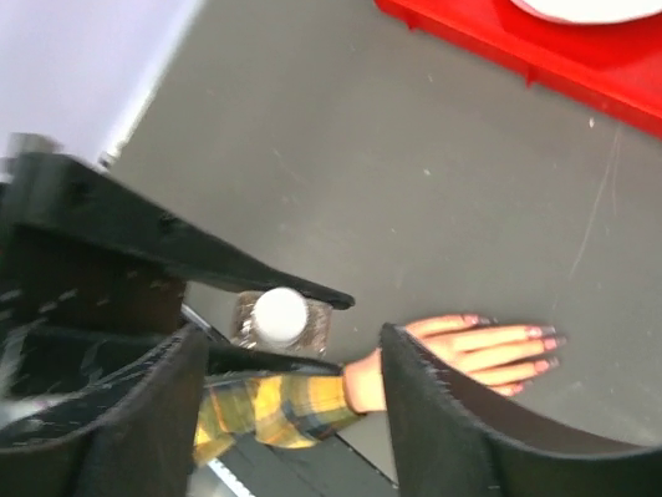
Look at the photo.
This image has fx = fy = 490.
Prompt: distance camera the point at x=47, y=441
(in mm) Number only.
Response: 64

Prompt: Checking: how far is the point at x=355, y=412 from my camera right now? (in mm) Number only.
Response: 471

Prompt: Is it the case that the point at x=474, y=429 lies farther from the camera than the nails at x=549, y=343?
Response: No.

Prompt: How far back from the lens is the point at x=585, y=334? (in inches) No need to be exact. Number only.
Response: 18

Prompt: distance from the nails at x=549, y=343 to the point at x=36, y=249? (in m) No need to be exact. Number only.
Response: 0.43

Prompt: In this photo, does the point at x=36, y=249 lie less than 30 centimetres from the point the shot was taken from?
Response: Yes.

